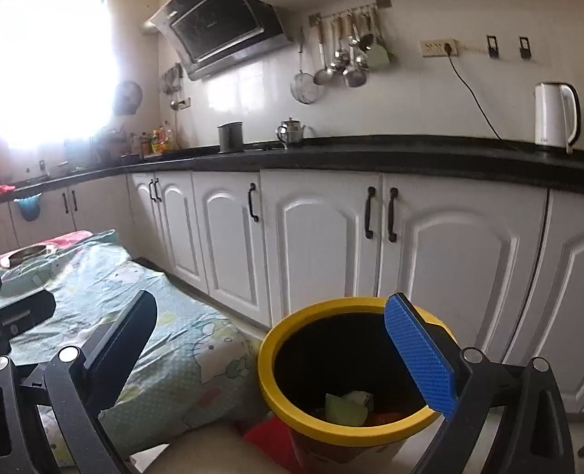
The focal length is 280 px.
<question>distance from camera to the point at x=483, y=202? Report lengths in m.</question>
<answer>about 0.48 metres</answer>
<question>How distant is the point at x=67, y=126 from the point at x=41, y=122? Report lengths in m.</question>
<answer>about 0.24 metres</answer>
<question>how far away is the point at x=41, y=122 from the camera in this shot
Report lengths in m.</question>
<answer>about 1.36 metres</answer>
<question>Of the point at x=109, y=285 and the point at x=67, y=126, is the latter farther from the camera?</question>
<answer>yes</answer>
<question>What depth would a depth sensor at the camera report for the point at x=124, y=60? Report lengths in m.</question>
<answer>about 1.76 metres</answer>
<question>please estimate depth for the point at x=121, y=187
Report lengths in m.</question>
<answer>about 1.56 metres</answer>
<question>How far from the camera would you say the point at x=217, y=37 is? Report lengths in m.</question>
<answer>about 1.31 metres</answer>
